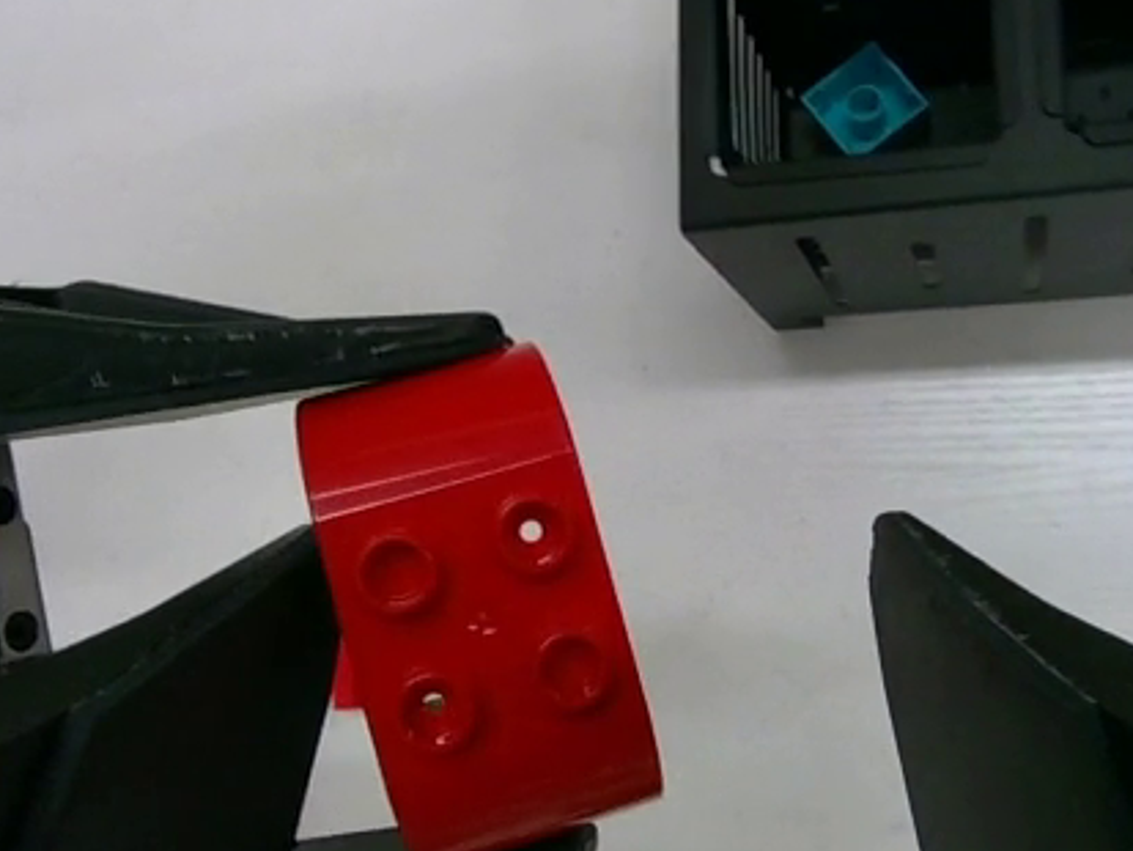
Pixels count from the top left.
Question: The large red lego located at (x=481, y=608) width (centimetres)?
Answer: The true width of the large red lego located at (x=481, y=608) is 3.2 centimetres.

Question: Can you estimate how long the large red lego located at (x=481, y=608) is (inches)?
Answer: The maximum extent of the large red lego located at (x=481, y=608) is roughly 2.3 inches.

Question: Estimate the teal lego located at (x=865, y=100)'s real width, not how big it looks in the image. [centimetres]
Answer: To fit around the teal lego located at (x=865, y=100), the fingers should spread 3.2 centimetres.

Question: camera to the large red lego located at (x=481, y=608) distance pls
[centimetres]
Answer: Relative to the camera, the large red lego located at (x=481, y=608) sits at a depth of 12.5 centimetres.

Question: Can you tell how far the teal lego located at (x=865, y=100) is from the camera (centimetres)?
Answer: Along the camera's viewing axis, the teal lego located at (x=865, y=100) is 37.9 centimetres out.

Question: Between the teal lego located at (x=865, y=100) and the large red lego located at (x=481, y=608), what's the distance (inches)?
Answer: Between the teal lego located at (x=865, y=100) and the large red lego located at (x=481, y=608), the distance is 11.8 inches.

